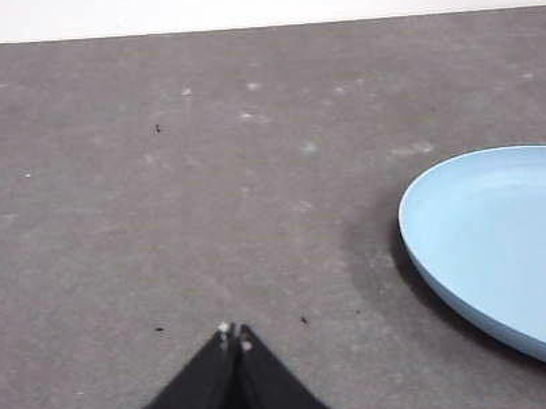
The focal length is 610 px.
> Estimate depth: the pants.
No pants in view, so I can't say.
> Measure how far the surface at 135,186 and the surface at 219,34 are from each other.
35.8 cm
